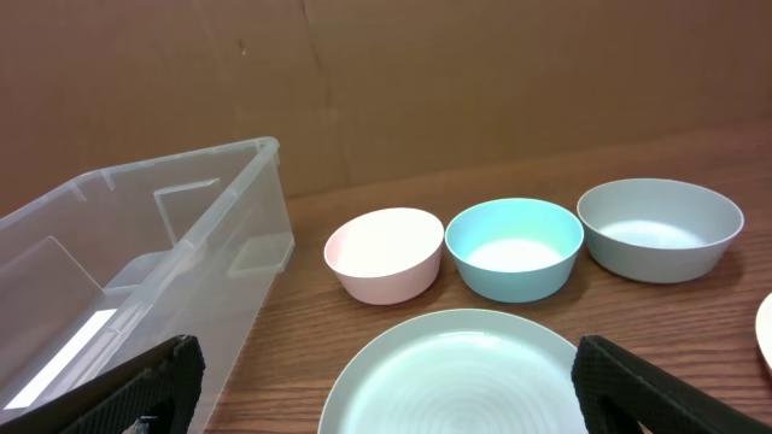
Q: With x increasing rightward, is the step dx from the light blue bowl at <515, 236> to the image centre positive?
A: no
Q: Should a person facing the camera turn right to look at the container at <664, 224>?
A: no
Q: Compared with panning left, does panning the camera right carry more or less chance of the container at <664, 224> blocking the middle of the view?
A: more
